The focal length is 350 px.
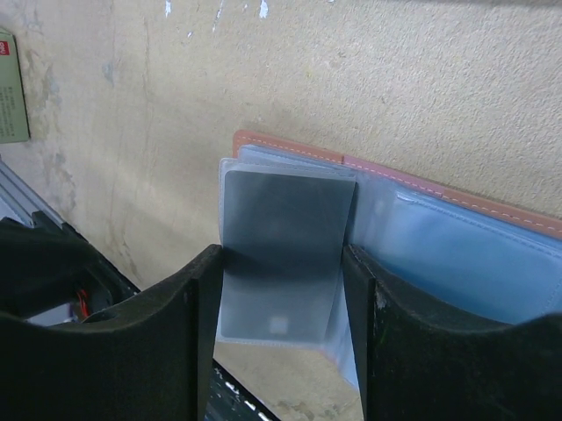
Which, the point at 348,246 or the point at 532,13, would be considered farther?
the point at 348,246

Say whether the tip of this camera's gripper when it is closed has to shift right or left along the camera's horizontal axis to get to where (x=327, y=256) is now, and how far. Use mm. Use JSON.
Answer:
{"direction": "right", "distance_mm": 18}

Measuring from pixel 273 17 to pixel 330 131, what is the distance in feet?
0.181

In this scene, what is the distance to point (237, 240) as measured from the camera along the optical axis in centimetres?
14.5

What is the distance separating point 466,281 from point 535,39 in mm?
76

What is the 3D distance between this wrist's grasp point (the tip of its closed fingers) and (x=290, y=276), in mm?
13

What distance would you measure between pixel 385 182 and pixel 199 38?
0.406 feet

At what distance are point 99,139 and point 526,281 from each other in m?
0.299

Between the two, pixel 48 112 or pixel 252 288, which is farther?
pixel 48 112

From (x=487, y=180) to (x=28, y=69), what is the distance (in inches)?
16.37

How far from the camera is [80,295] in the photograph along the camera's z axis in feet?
1.218

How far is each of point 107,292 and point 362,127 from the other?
305 millimetres

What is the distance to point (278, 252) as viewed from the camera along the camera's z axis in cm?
14.9

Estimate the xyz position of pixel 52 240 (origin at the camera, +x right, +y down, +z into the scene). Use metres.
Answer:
(-0.103, 0.011, 0.150)

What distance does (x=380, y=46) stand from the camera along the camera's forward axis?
12.2 centimetres

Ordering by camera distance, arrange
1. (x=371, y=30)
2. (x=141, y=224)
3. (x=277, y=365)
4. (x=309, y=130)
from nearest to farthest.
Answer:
(x=371, y=30), (x=309, y=130), (x=277, y=365), (x=141, y=224)

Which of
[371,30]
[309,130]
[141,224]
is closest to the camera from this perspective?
[371,30]

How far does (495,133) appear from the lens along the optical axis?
0.107 m

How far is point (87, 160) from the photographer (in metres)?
0.307

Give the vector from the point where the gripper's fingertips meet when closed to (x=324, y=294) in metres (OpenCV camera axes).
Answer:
(0.018, 0.020, 0.007)

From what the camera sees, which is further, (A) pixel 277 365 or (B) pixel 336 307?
(A) pixel 277 365

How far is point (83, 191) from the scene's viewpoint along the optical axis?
332mm

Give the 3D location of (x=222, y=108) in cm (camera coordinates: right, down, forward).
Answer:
(-3.4, -5.6, 18.1)

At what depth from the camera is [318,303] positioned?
0.159 m

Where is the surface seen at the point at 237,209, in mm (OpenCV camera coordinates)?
(-20, -2, 139)

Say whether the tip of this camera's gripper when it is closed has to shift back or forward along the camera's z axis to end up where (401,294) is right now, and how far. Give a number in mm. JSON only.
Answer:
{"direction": "back", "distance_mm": 59}

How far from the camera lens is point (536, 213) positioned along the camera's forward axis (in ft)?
0.346
